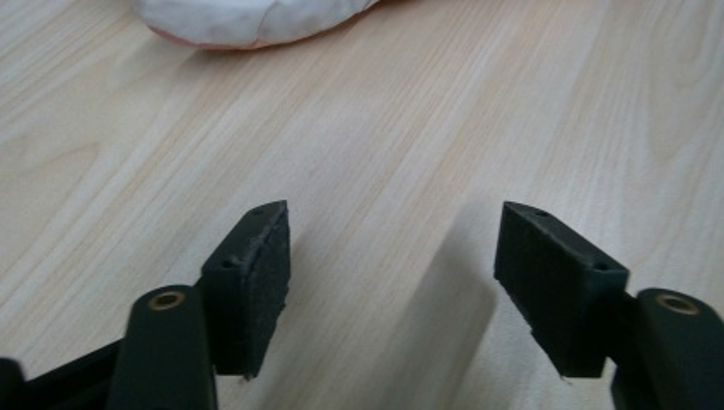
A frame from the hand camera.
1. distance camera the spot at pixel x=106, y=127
approx. 12.5 centimeters
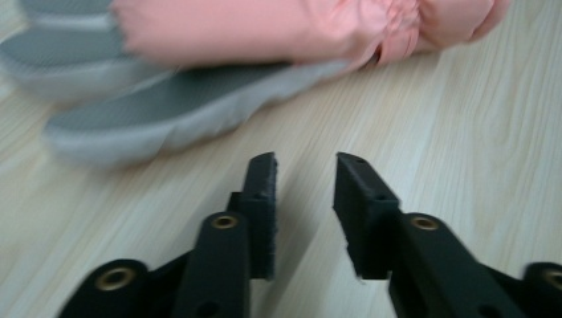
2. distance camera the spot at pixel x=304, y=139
approx. 13.9 centimeters
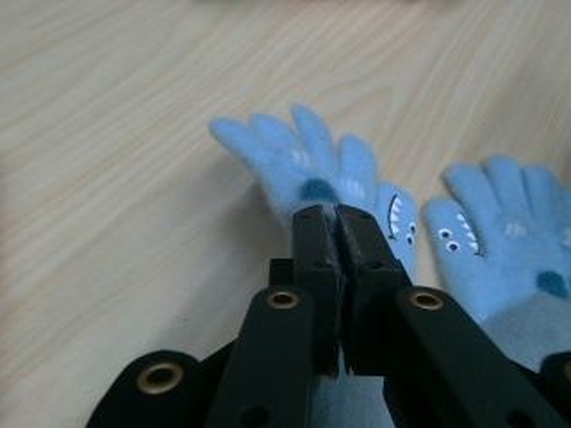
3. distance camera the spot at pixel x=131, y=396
approx. 5.3 centimeters
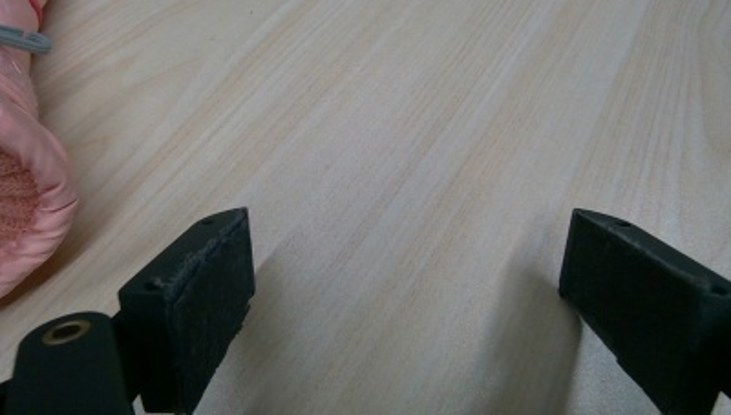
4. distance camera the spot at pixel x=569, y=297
approx. 10.0 centimeters
